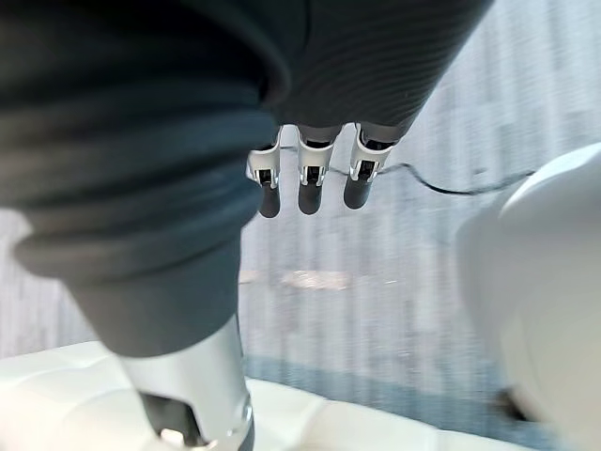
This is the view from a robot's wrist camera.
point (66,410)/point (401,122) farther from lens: point (66,410)
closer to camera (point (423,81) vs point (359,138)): point (423,81)
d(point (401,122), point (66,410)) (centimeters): 79.9
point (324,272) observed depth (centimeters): 63.0
